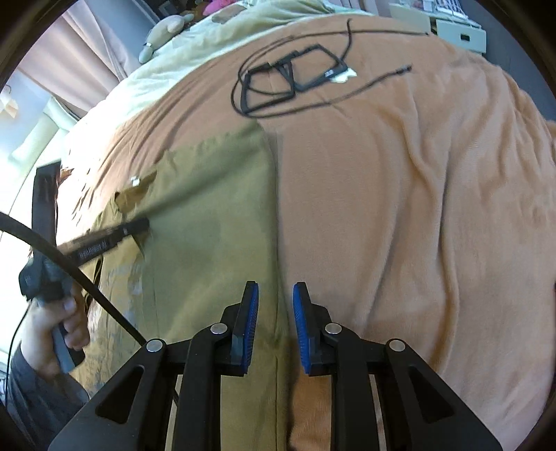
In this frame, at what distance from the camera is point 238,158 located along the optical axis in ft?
0.717

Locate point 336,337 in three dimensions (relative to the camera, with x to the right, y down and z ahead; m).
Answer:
(0.022, 0.036, 0.072)

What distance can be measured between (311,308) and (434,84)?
0.872ft

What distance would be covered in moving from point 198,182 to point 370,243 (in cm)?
18.1

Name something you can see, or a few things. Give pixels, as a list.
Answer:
- brown fleece blanket (400,191)

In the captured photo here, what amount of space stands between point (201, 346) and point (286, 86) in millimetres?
291

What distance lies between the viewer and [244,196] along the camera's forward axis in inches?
7.84

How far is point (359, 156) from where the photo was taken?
0.165 metres

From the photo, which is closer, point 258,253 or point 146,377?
point 146,377

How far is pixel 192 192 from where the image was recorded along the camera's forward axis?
22.9cm

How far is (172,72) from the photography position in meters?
0.539

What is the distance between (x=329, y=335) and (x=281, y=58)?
0.371m

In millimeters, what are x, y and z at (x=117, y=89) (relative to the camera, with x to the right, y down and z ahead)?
(-664, -615, 612)

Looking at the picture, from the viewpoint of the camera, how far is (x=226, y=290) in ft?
0.531

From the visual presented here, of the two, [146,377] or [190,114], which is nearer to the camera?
[146,377]

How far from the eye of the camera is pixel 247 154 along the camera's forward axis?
0.216 m

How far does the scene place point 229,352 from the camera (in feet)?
0.229

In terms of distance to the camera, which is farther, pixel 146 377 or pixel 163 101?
pixel 163 101
